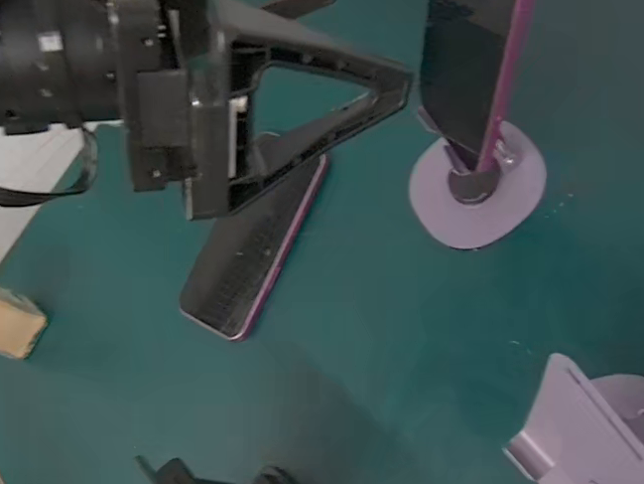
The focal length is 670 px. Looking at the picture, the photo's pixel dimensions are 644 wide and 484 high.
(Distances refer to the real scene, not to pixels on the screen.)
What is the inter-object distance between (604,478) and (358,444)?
6.69 inches

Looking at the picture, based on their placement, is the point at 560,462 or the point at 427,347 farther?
the point at 427,347

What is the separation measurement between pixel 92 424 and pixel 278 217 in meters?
0.21

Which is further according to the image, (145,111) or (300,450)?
(300,450)

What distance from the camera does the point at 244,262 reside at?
50.1 cm

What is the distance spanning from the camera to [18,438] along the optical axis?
53.7 cm

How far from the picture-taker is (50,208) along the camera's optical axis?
2.084ft

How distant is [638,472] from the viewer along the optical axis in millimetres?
255

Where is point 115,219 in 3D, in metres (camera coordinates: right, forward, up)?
(-0.185, 0.591, 0.018)

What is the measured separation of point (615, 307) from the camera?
38.8 cm

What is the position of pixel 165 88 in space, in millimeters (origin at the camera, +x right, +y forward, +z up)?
(-49, 209, 44)

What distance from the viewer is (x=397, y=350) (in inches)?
16.97

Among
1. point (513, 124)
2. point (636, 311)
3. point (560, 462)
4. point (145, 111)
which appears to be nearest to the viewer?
point (145, 111)

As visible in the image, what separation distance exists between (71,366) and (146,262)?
102mm

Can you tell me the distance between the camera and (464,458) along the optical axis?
0.39m

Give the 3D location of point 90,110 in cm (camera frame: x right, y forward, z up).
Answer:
(-7.7, 22.0, 4.0)

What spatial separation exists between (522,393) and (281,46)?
10.03 inches

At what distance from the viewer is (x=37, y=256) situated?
24.33 inches

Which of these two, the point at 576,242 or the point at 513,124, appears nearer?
the point at 576,242

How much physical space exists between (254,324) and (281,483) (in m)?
0.11

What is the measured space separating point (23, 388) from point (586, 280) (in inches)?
17.79

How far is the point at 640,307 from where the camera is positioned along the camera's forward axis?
0.38 m

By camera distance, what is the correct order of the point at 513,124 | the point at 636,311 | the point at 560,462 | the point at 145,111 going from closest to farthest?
the point at 145,111 → the point at 560,462 → the point at 636,311 → the point at 513,124
